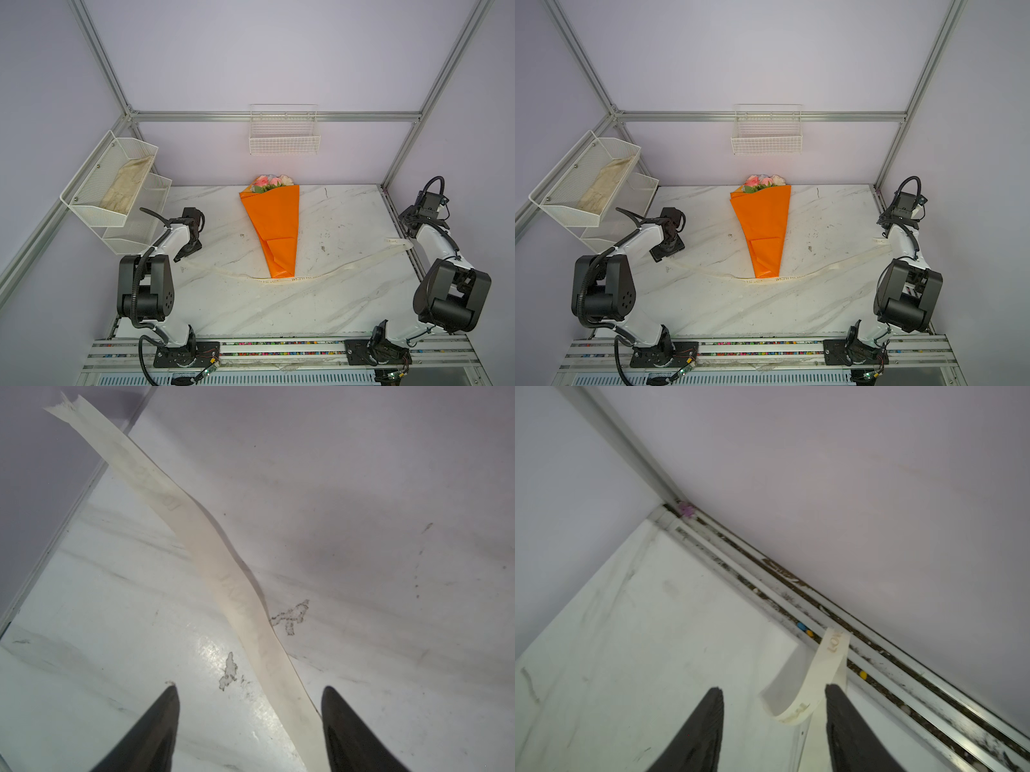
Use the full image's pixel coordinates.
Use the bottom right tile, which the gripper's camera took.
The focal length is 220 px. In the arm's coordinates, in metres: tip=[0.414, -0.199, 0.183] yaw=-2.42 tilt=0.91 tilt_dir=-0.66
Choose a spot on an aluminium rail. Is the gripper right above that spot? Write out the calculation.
Aluminium rail: at (867, 640)
Going straight down, the gripper lands at: (805, 685)
Error right in the picture ≈ 0.081 m
Error up in the picture ≈ 0.048 m
Picture right, in the arm's axes = (cos(yaw), sin(yaw)) = (cos(-2.42), sin(-2.42)) = (-0.751, -0.661)
Picture up, in the arm's axes = (-sin(yaw), cos(yaw)) = (0.661, -0.751)
Move = error right × picture right + error up × picture up = 0.081 × (-0.751, -0.661) + 0.048 × (0.661, -0.751) = (-0.029, -0.090) m
Target = tip + move = (0.414, -0.199) + (-0.029, -0.090) = (0.385, -0.289) m
Length of the move = √((-0.029)² + (-0.090)²) = 0.095 m
Lined up (within 0.02 m)? 0.095 ≥ 0.02, so no
